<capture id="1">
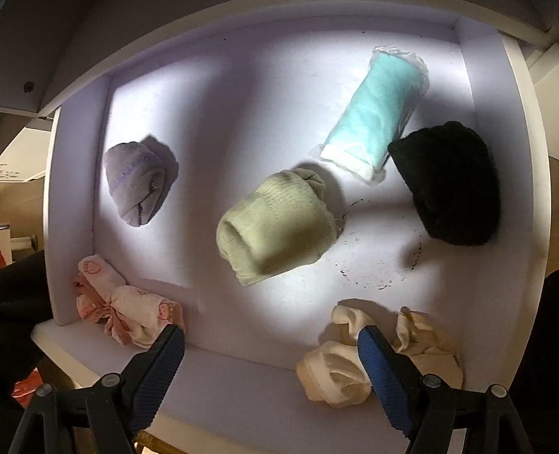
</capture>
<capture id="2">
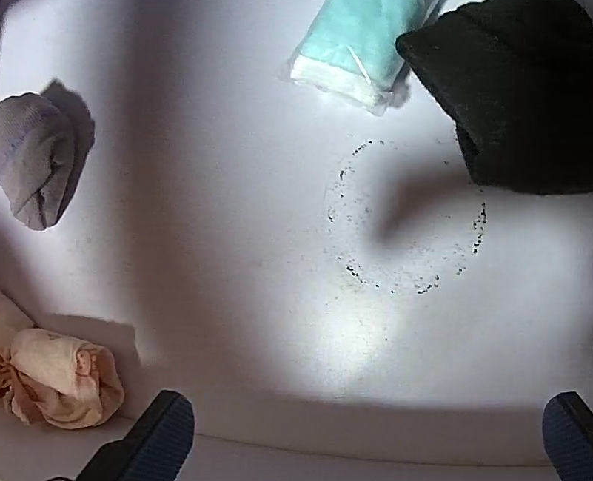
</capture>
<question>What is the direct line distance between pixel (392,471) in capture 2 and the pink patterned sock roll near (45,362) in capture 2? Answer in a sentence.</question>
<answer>From pixel (392,471) in capture 2 to the pink patterned sock roll near (45,362) in capture 2 it is 235 mm.</answer>
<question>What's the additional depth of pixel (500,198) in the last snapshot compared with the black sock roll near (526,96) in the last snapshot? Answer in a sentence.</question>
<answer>The offset in depth of pixel (500,198) in the last snapshot relative to the black sock roll near (526,96) in the last snapshot is 46 mm.</answer>
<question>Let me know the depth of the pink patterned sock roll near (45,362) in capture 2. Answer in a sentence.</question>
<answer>Relative to the camera, the pink patterned sock roll near (45,362) in capture 2 sits at a depth of 272 mm.</answer>
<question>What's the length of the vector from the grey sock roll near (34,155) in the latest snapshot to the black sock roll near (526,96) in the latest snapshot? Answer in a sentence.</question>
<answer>The real-world distance between the grey sock roll near (34,155) in the latest snapshot and the black sock roll near (526,96) in the latest snapshot is approximately 288 mm.</answer>
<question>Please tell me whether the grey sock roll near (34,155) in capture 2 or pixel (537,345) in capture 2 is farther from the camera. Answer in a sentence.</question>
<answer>Of the grey sock roll near (34,155) in capture 2 and pixel (537,345) in capture 2, the one farther from the camera is the grey sock roll near (34,155) in capture 2.</answer>
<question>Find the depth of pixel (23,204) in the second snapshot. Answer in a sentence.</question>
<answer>The z-distance from the camera to pixel (23,204) in the second snapshot is 279 mm.</answer>
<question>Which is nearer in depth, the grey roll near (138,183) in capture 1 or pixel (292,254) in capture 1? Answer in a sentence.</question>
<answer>Between the grey roll near (138,183) in capture 1 and pixel (292,254) in capture 1, the one closer to the camera is pixel (292,254) in capture 1.</answer>
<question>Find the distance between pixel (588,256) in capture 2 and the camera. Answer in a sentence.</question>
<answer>Pixel (588,256) in capture 2 appears at a camera distance of 186 mm.</answer>
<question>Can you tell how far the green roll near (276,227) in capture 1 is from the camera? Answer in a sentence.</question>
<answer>Relative to the camera, the green roll near (276,227) in capture 1 sits at a depth of 172 mm.</answer>
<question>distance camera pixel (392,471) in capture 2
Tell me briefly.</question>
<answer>The depth of pixel (392,471) in capture 2 is 220 mm.</answer>
